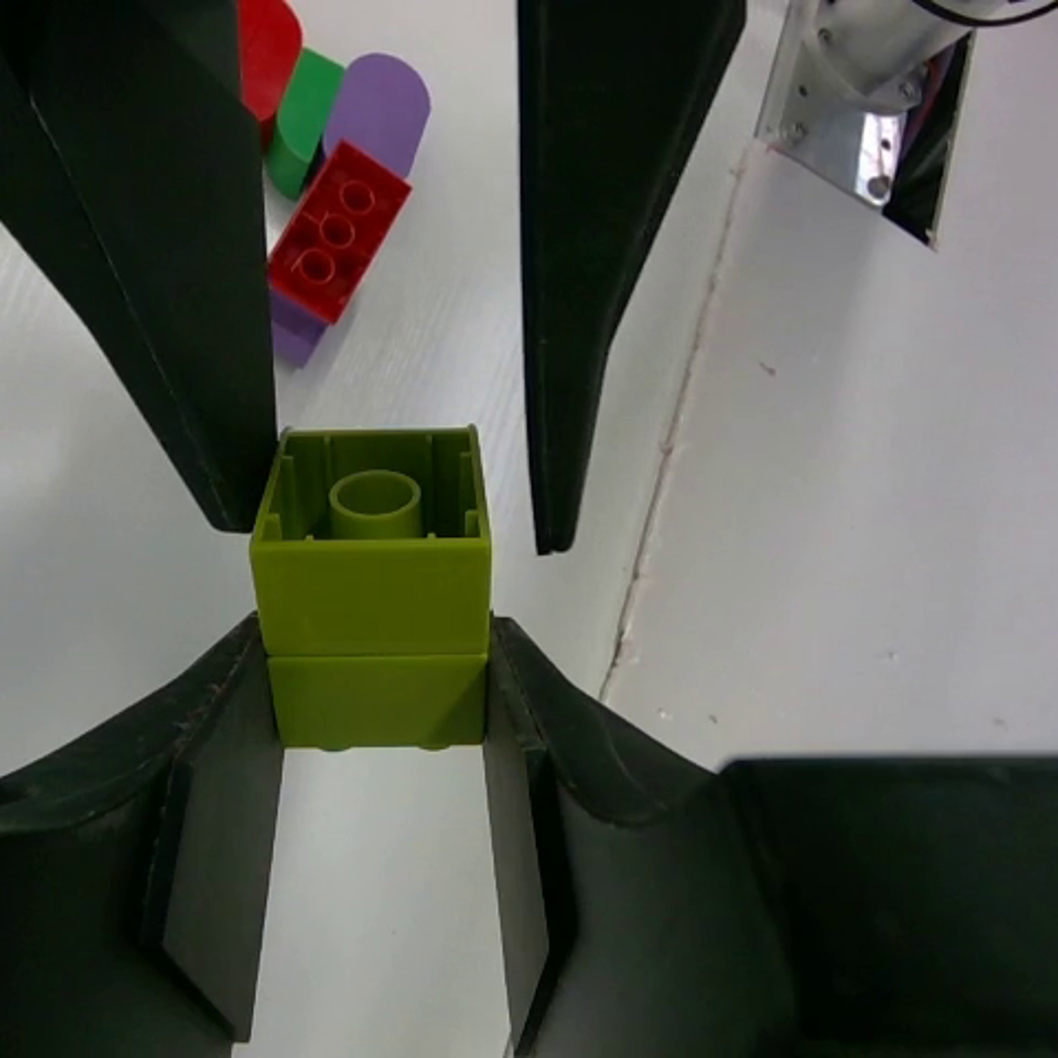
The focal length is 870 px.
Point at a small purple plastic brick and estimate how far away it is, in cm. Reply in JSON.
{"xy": [382, 100], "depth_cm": 35.2}
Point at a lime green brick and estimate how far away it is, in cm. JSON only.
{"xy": [333, 704], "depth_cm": 12.9}
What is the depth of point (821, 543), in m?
0.432
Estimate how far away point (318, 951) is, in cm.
33.2
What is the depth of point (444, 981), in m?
0.346
